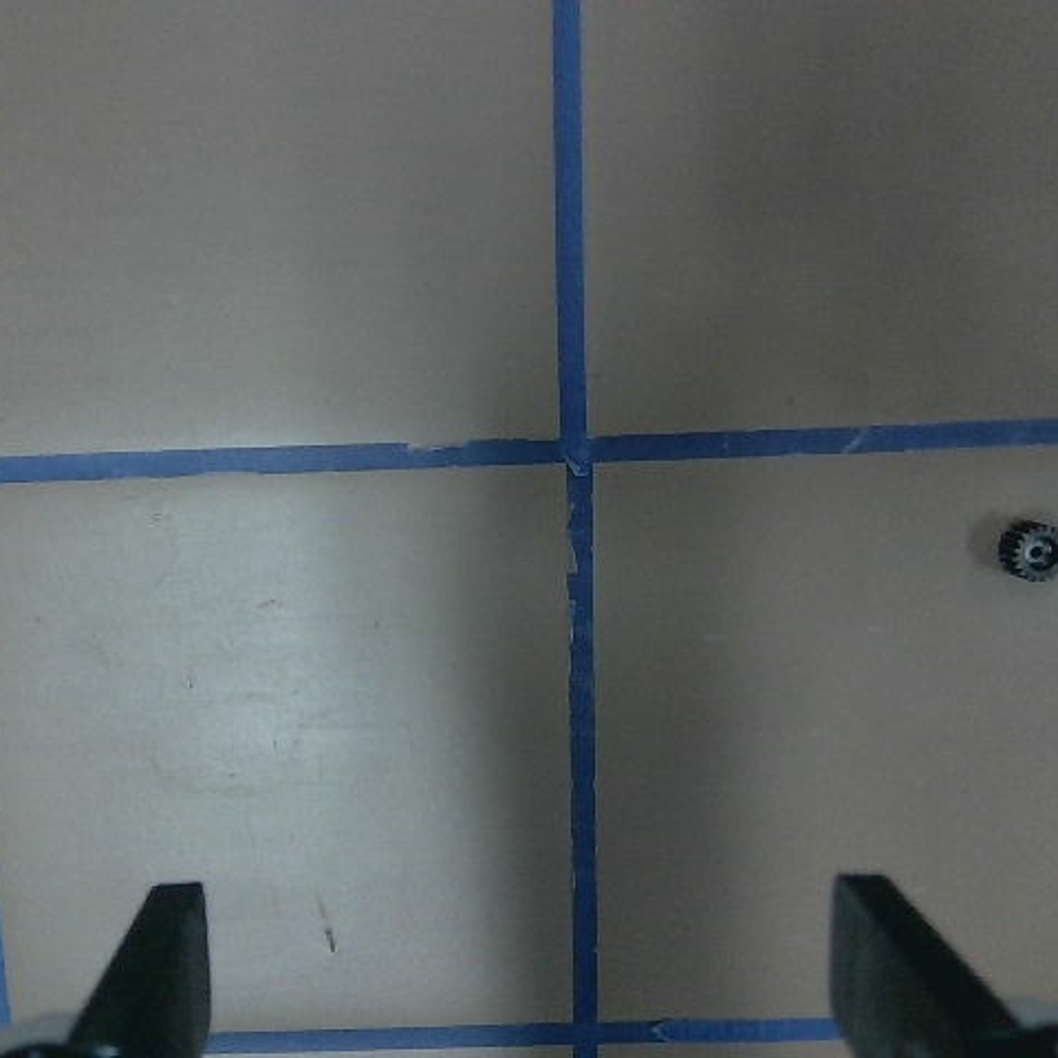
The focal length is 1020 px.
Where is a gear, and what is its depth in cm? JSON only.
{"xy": [1032, 545], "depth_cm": 38.2}
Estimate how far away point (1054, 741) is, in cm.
40.0
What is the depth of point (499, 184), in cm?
36.9
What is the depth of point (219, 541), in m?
0.391
